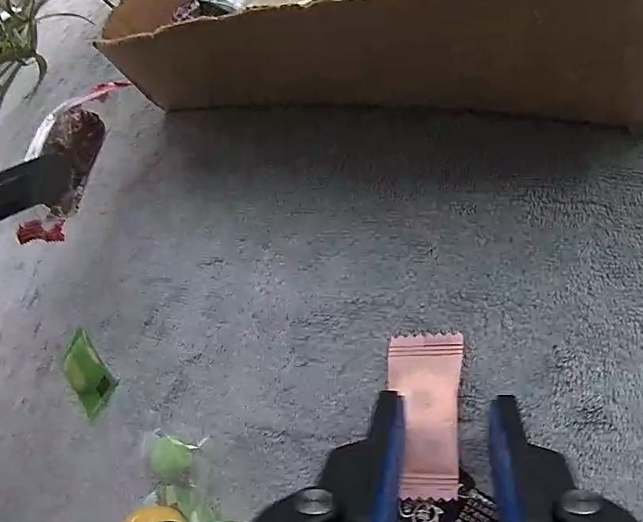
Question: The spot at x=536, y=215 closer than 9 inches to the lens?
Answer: Yes

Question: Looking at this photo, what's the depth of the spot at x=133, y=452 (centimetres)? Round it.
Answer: 18 centimetres

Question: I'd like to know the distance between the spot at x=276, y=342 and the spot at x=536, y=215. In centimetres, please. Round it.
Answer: 10 centimetres

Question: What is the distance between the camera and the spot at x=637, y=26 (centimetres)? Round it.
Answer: 10 centimetres

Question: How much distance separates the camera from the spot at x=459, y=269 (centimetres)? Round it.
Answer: 15 centimetres

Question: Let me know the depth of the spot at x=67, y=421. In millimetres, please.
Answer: 210 millimetres

